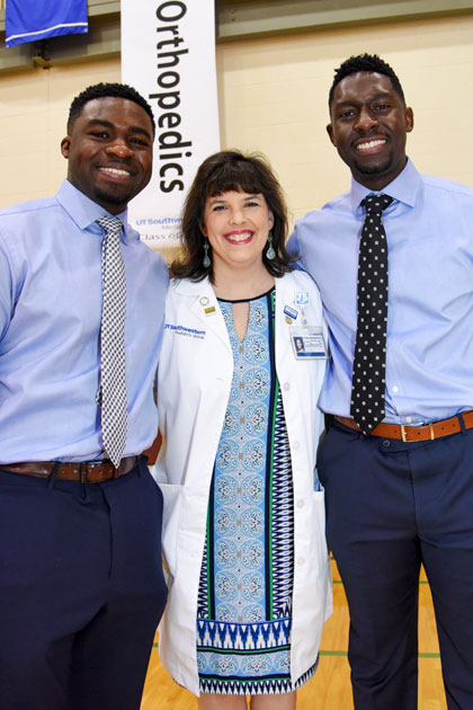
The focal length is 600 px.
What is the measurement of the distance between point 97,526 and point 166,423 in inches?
18.7

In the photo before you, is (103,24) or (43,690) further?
(103,24)

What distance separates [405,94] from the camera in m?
4.60

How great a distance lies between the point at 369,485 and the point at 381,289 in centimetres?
57

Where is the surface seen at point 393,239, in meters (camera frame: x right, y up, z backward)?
(0.48, 0.35, -1.81)

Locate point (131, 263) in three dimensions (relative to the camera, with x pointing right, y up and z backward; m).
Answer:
(-0.31, 0.27, -1.78)

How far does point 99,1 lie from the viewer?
4879 mm

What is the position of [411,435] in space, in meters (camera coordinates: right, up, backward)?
(0.50, -0.23, -1.70)

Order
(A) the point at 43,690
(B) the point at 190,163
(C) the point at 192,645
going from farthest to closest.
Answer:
(B) the point at 190,163, (C) the point at 192,645, (A) the point at 43,690

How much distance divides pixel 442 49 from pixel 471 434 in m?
3.92

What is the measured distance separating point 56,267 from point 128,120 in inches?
21.6

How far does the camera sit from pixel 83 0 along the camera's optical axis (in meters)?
4.84

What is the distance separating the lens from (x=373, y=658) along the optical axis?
1.77 metres

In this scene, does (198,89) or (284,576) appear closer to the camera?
(284,576)

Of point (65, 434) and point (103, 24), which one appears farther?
point (103, 24)

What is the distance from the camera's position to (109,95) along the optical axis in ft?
5.80

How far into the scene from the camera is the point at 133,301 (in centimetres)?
173

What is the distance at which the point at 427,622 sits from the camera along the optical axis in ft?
9.61

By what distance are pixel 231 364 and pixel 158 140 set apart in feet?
10.5

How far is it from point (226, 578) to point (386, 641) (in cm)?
51

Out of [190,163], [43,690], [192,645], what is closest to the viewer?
[43,690]

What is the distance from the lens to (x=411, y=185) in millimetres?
1831

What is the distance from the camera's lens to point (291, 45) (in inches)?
188
